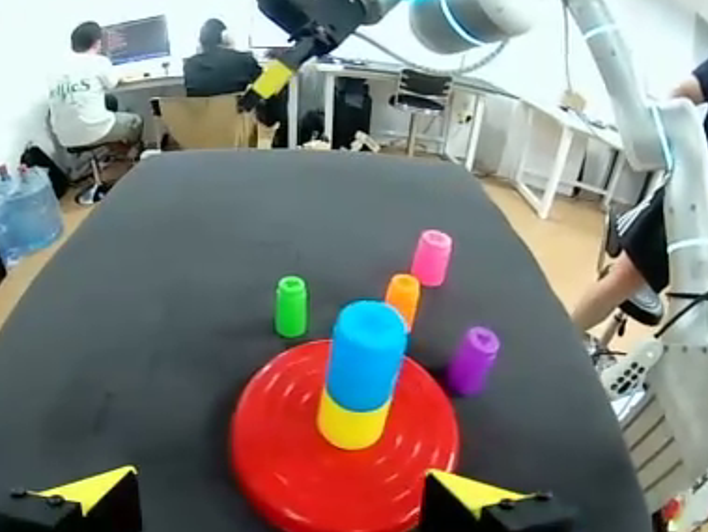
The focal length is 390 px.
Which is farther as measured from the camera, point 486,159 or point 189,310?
point 486,159

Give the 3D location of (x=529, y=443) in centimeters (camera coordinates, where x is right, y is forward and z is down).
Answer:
(15.8, 29.1, 14.2)

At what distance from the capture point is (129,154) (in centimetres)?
222.7

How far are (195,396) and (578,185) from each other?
3521 millimetres

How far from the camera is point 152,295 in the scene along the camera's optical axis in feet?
1.25

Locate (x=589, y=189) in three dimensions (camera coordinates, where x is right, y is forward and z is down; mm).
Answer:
(2092, 2990, -745)

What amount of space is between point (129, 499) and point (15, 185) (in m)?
2.14

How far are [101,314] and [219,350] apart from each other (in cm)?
14.4

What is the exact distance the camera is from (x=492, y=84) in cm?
276.0

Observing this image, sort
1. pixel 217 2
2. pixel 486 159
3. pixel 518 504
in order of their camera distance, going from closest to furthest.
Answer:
pixel 518 504, pixel 217 2, pixel 486 159

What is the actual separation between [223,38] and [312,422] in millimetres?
1950

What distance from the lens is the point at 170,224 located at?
0.51 meters

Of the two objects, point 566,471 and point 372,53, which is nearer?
point 566,471

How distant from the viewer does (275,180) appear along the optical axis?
661mm

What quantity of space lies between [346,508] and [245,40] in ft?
9.87

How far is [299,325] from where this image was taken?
14.00 inches

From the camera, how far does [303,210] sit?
0.57 metres

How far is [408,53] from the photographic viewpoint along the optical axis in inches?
108.36

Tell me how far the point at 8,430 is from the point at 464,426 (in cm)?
39.2

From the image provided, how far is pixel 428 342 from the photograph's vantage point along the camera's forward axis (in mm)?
375

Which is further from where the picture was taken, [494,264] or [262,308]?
[494,264]

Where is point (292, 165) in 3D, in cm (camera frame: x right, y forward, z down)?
(-11.0, 72.2, -19.2)

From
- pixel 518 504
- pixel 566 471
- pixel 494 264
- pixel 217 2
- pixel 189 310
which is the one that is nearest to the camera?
pixel 518 504
